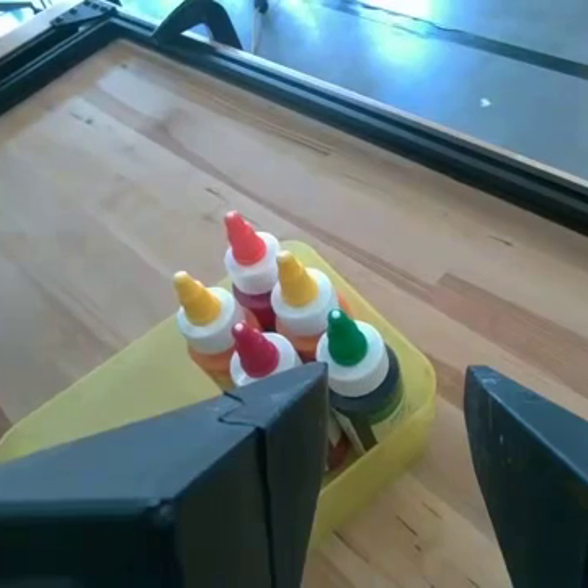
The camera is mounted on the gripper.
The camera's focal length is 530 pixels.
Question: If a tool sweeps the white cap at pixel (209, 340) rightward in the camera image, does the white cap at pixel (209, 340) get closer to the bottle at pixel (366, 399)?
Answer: Yes

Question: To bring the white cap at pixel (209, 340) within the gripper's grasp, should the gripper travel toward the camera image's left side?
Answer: Yes

